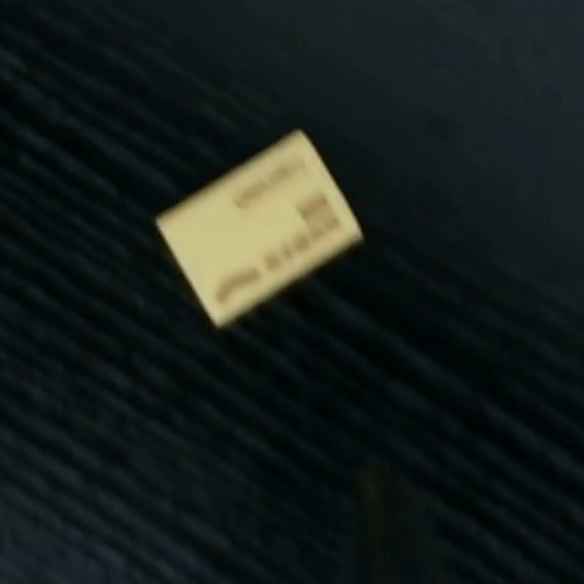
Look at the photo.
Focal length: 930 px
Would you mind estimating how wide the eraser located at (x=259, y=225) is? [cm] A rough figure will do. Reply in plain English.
To fit around the eraser located at (x=259, y=225), the fingers should spread 4 cm.

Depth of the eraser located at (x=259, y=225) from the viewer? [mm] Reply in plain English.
The camera is separated from the eraser located at (x=259, y=225) by 184 mm.

